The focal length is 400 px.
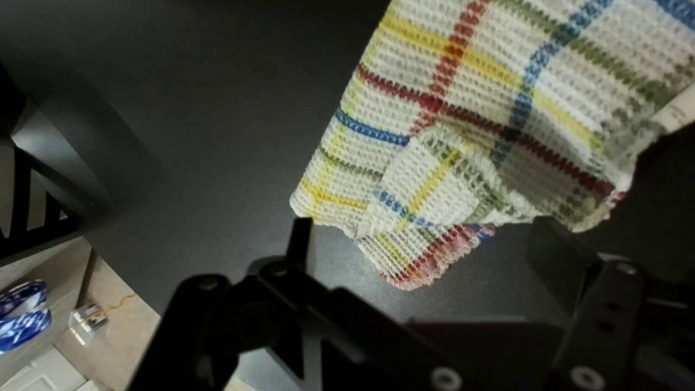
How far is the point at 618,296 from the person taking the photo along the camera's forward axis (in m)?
0.097

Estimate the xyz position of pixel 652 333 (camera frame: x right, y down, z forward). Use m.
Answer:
(0.088, 0.040, 0.116)

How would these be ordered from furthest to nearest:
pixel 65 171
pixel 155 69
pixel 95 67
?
pixel 65 171 → pixel 95 67 → pixel 155 69

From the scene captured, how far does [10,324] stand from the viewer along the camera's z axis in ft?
5.975

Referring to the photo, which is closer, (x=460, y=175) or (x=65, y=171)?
(x=460, y=175)

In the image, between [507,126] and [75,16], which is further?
[75,16]

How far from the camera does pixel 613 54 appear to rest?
0.539 ft

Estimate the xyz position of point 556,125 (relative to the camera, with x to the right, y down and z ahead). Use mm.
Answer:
(96, -33, 186)

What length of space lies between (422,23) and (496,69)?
0.141ft

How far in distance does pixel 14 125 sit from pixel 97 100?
0.240m

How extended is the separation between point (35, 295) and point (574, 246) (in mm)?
2266

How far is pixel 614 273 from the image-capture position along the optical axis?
11.3 centimetres

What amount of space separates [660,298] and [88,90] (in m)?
0.484

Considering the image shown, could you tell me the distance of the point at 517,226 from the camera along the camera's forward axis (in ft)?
0.741

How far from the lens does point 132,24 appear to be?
13.07 inches

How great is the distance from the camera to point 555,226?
0.145 m

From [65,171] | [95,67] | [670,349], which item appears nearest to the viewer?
[670,349]

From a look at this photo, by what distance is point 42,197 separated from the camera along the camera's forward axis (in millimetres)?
584

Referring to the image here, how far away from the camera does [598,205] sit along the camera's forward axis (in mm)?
185

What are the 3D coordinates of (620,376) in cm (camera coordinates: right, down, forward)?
(4.7, 3.2, 7.0)

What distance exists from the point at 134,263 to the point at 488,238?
0.455 metres

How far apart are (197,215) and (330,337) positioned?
1.108 ft

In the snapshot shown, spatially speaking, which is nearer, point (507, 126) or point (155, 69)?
point (507, 126)
